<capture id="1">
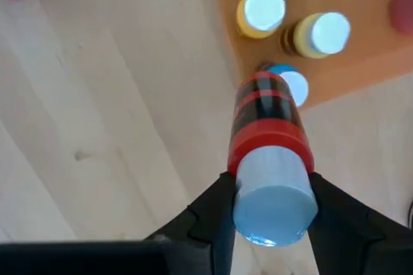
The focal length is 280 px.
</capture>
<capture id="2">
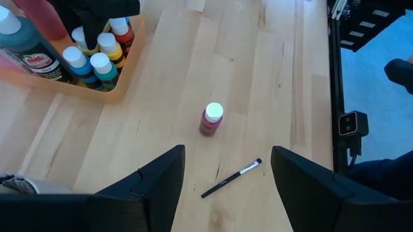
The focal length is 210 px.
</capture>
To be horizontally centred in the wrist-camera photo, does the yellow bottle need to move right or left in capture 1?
left
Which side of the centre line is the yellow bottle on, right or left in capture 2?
left
